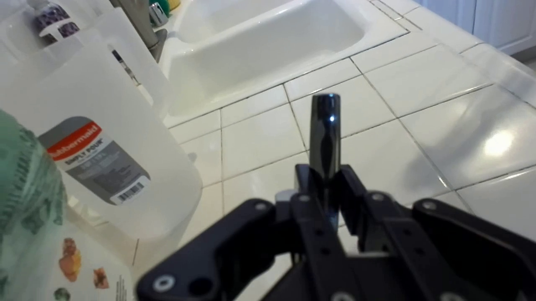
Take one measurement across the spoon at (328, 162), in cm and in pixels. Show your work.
Actual size ~ 1.6 cm
Edge pixels: (309, 162), (340, 162)
Size in the image = 340 - 309 = 31 px
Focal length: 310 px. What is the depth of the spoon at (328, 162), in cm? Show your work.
Depth = focal length * actual size / size in the image = 310 * 1.6 / 31 = 16.0 cm
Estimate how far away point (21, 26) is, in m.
0.477
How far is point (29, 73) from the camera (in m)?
0.269
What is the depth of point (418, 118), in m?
0.345
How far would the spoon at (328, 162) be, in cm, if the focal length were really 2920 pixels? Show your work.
Depth = focal length * actual size / size in the image = 2920 * 1.6 / 31 = 150.7 cm
